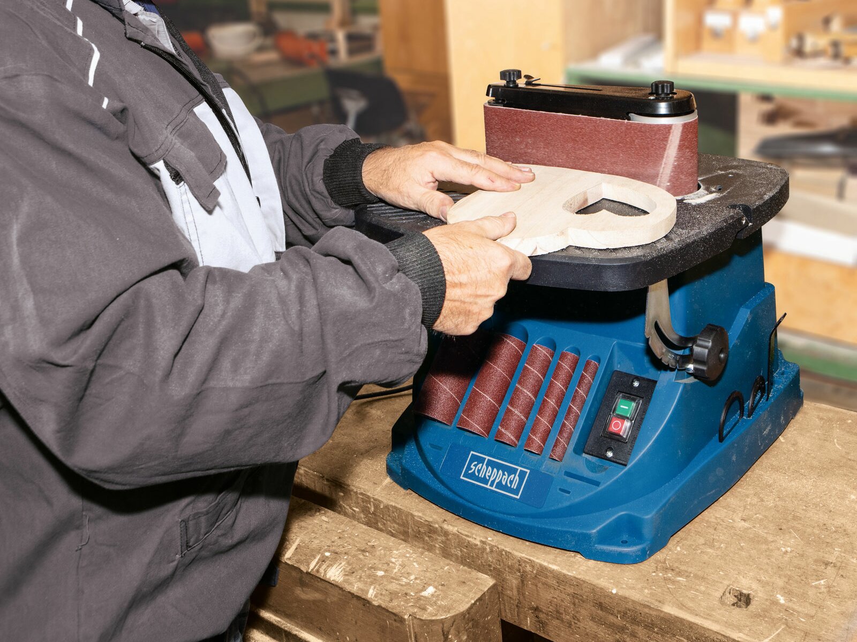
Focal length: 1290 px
From where this photo was taken, how far away is the jacket sleeve at (317, 177)? A rough figure will do.
Around 5 ft.
